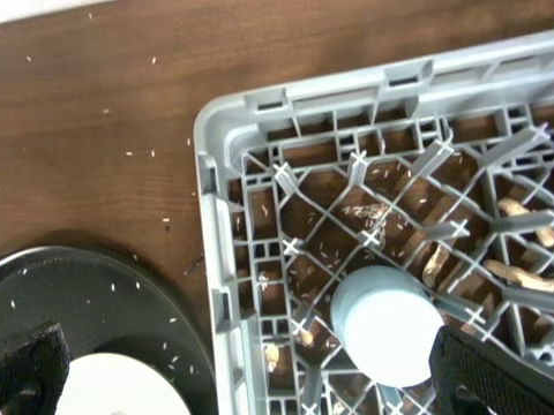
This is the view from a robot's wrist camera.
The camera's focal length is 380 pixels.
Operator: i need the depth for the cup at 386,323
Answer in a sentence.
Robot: From the viewpoint of this photo, the cup at 386,323 is 22.4cm away.
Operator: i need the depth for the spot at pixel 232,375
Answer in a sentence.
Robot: In camera coordinates, the spot at pixel 232,375 has a depth of 25.1cm.
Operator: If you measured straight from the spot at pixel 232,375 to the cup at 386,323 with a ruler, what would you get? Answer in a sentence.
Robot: Measured point to point, the spot at pixel 232,375 and the cup at 386,323 are 10.7cm apart.
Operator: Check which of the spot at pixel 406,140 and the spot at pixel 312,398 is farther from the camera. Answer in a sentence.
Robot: Of the spot at pixel 406,140 and the spot at pixel 312,398, the one with the larger depth is the spot at pixel 406,140.
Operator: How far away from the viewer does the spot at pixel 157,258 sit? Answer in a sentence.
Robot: From where the picture was taken, the spot at pixel 157,258 is about 36.7cm away.
